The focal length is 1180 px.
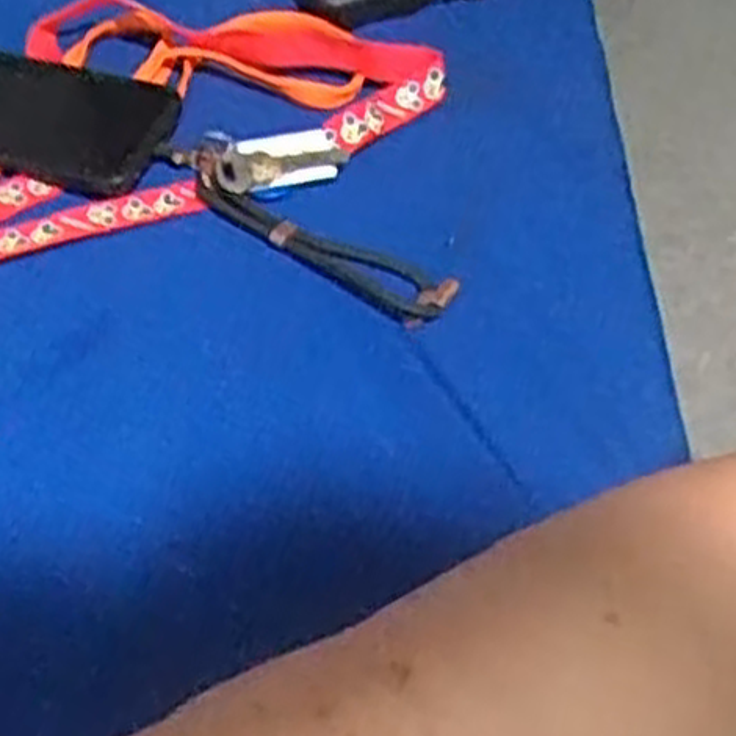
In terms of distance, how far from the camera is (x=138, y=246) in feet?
1.782

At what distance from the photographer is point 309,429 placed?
0.487 m

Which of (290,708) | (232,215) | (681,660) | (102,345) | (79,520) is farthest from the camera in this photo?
(232,215)

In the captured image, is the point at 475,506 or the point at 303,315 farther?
the point at 303,315

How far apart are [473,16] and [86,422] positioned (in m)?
0.354

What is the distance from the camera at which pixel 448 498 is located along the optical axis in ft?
1.571

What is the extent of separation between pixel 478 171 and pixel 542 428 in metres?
0.158

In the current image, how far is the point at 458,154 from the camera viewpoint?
23.93 inches

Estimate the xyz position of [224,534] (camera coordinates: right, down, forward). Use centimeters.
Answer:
(-5.6, 6.5, 45.9)

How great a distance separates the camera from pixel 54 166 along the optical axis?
1.869 feet

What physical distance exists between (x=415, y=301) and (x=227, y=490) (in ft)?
0.417

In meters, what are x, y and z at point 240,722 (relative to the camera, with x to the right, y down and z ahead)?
(-0.034, 0.095, 0.320)

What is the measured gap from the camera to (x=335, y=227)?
1.818ft

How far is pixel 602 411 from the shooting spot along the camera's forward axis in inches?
20.22

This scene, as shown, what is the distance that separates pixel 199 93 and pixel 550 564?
0.353m

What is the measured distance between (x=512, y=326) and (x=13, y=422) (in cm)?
22.2

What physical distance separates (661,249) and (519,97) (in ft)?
3.804

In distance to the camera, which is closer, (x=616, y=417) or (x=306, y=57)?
(x=616, y=417)

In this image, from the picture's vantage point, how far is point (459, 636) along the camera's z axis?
1.139 ft

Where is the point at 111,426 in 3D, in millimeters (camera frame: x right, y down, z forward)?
(-106, 24, 484)

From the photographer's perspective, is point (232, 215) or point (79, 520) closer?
point (79, 520)

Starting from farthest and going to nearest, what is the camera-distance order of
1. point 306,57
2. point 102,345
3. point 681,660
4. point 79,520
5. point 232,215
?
point 306,57, point 232,215, point 102,345, point 79,520, point 681,660

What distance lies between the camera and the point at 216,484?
0.471m
